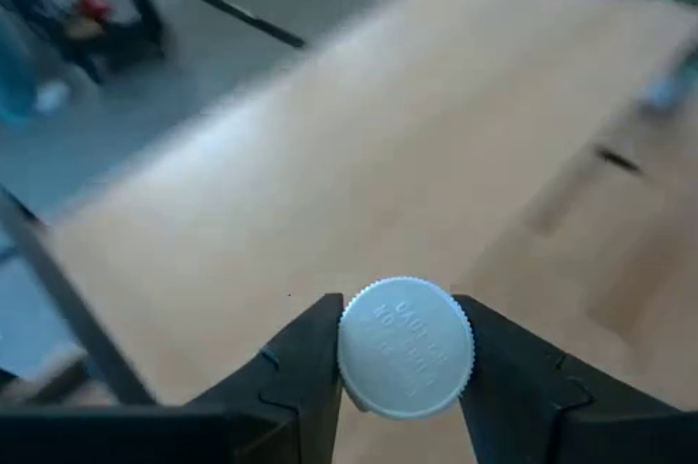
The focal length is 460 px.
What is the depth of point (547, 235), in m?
0.392
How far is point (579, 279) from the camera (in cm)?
36.4
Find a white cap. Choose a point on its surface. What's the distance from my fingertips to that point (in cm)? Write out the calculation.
Where the fingertips would meet: at (405, 318), depth: about 11.0 cm
White cap: at (405, 345), depth: about 8.7 cm
Ahead = object depth - fingertip depth = 8.7 - 11.0 = -2.3 cm
Right of the fingertips: about -0.2 cm
Down from the fingertips: about 0.1 cm
Distance = sqrt(ahead^2 + right^2 + down^2) = sqrt((-2.3)^2 + (-0.2)^2 + 0.1^2) = 2.3 cm
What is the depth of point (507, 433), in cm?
7.4
